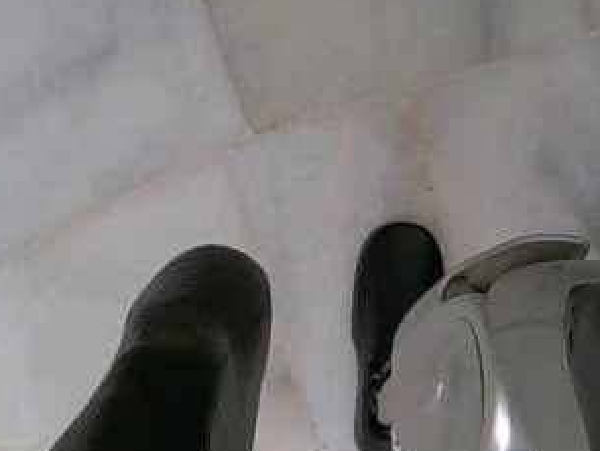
Quick one: depth of the surface at (453, 302) in centimeters?
=> Approx. 32.0 centimetres.
Camera distance of the marble floor located at (22, 44) in centimeters?
=> Approx. 64.1 centimetres.
Which lies at the greater depth: the surface at (453, 359) or the surface at (128, 103)?
=> The surface at (128, 103).
What's the depth to the surface at (319, 373) in centimeters?
=> Approx. 63.9 centimetres.
